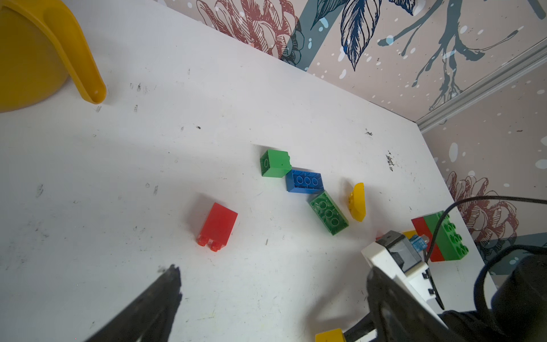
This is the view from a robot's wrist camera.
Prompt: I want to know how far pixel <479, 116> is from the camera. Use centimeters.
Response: 63.7

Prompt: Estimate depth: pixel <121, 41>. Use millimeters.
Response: 302

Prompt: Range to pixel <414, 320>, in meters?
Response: 0.065

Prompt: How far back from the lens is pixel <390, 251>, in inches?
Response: 8.0

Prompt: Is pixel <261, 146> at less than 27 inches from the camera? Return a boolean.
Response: True

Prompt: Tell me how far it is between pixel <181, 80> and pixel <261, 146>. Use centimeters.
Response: 16.8

